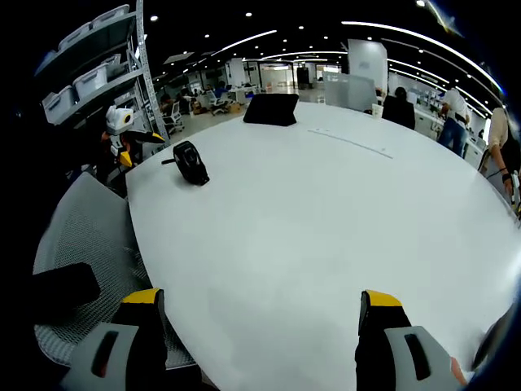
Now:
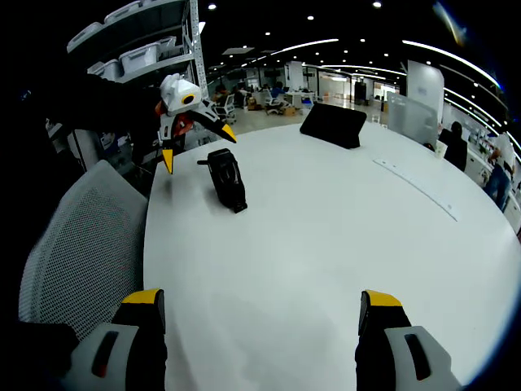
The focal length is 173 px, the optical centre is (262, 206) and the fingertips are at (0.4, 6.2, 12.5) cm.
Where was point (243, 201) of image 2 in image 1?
[206, 175]
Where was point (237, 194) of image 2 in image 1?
[200, 173]
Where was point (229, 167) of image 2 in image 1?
[191, 152]
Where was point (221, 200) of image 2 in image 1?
[188, 180]
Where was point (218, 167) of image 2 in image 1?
[183, 153]
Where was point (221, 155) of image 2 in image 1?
[184, 145]
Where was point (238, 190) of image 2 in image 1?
[200, 169]
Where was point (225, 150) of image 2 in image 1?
[186, 142]
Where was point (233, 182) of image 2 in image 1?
[195, 163]
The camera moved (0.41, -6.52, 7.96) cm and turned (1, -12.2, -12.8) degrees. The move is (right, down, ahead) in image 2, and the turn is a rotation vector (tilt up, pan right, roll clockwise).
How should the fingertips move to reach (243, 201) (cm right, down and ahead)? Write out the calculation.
Same point in image 1: (206, 175)
Lens distortion: too large to triangulate
Depth ≈ 29.5 cm
Right of the camera = (x − centre x) × depth ÷ focal length = (243 − 262) × 29.5 ÷ 173 = -3.2 cm
Down from the camera = (y − centre y) × depth ÷ focal length = (201 − 206) × 29.5 ÷ 173 = -0.9 cm
Offset = (right, down, depth) − fingertips = (-3.2, -0.9, 29.5) − (0.4, 6.2, 12.5) = (-3.6, -7.1, 17.0) cm
Would closing now pinch that exact spot? no
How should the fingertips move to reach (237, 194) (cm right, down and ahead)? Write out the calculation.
Same point in image 1: (200, 173)
Lens distortion: too large to triangulate
Depth ≈ 28.7 cm
Right of the camera ≈ -4.3 cm
Down from the camera ≈ -2.0 cm
Offset = (right, down, depth) − fingertips = (-4.3, -2.0, 28.7) − (0.4, 6.2, 12.5) = (-4.7, -8.2, 16.2) cm
Would closing now pinch that exact spot? no
